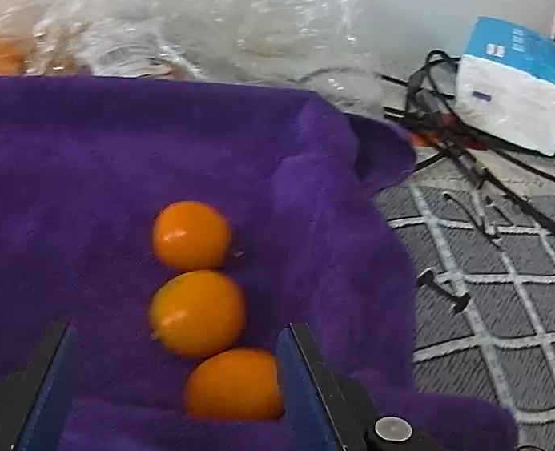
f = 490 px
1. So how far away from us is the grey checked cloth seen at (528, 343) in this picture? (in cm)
21.0cm.
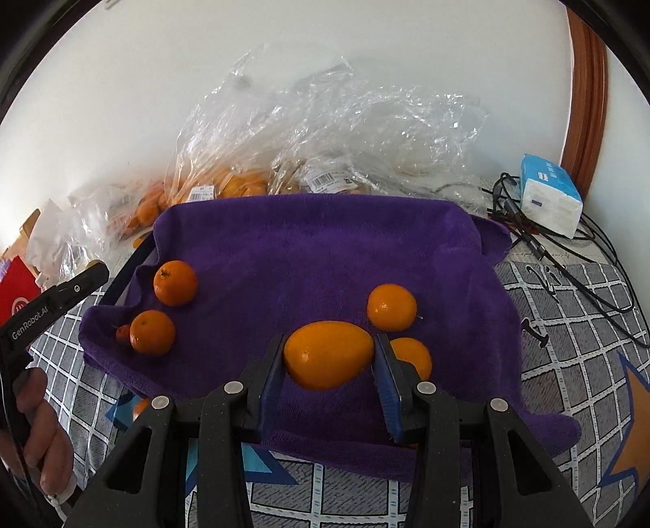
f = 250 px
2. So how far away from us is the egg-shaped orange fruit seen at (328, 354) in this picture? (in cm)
9.9cm.
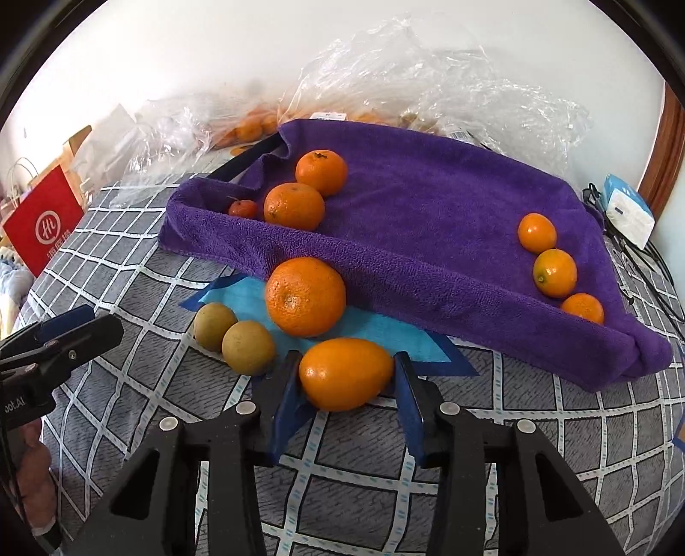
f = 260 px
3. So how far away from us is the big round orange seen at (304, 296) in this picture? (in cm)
11.6cm.
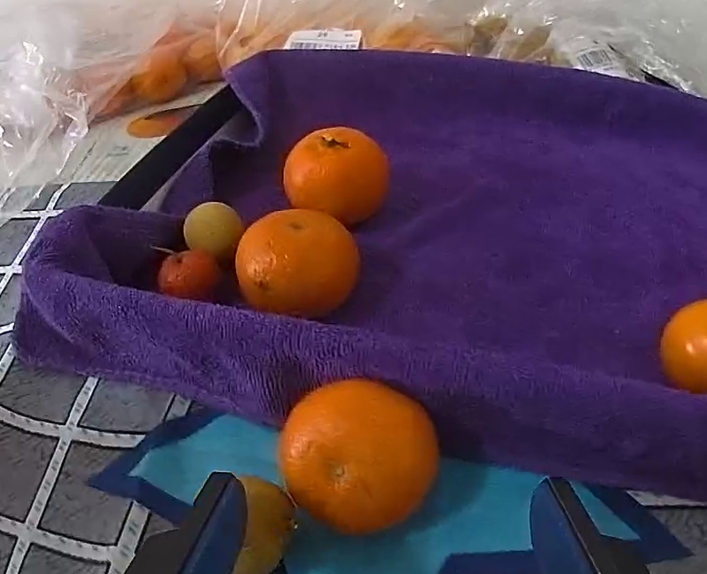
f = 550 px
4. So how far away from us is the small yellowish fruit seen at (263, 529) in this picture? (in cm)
12.3cm.
